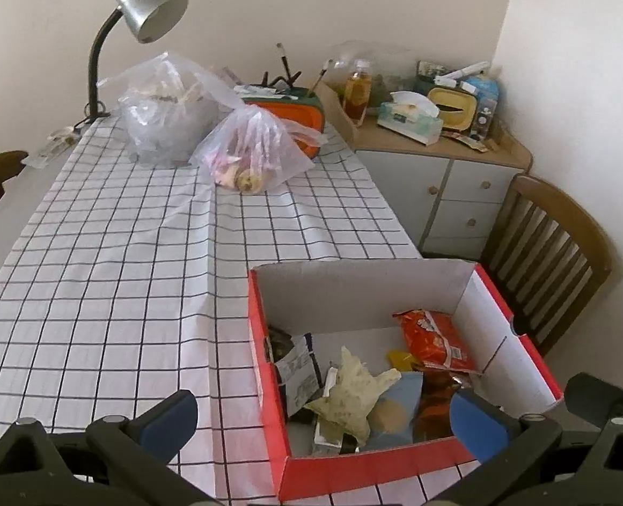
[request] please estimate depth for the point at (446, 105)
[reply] 108 cm
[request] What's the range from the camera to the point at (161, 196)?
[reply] 68 cm
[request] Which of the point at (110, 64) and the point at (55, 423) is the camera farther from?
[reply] the point at (110, 64)
